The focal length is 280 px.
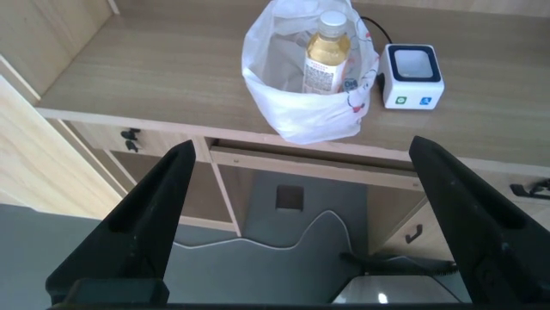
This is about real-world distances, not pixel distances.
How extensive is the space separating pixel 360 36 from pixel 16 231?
55.67 inches

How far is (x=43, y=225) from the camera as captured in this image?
114.4 centimetres

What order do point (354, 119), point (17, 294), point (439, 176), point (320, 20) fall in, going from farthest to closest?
point (17, 294), point (354, 119), point (320, 20), point (439, 176)

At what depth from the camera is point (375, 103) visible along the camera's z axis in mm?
539

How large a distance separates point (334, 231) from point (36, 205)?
1.111 meters

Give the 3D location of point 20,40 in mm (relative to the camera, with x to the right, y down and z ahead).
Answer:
(-440, -211, 496)

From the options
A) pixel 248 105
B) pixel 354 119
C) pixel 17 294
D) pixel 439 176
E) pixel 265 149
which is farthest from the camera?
pixel 17 294

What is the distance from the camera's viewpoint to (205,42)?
25.23 inches

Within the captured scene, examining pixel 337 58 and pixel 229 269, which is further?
pixel 229 269

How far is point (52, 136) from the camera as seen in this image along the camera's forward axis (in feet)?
2.026

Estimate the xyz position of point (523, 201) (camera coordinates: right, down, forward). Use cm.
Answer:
(51.8, 8.2, 58.9)

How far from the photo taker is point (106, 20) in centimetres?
68.3

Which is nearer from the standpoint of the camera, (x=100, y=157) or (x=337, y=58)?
(x=337, y=58)

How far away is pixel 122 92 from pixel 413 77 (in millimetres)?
539

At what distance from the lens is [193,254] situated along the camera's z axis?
3.520ft

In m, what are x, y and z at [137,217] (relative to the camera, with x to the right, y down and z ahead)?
(-0.043, 0.018, 0.091)

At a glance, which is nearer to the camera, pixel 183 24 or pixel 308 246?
pixel 183 24

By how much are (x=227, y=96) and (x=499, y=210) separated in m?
0.503

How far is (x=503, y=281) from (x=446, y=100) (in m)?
0.566

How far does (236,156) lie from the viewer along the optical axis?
597mm

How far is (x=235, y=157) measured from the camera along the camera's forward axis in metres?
0.600

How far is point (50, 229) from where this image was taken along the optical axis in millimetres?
1134

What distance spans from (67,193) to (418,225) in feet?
3.432
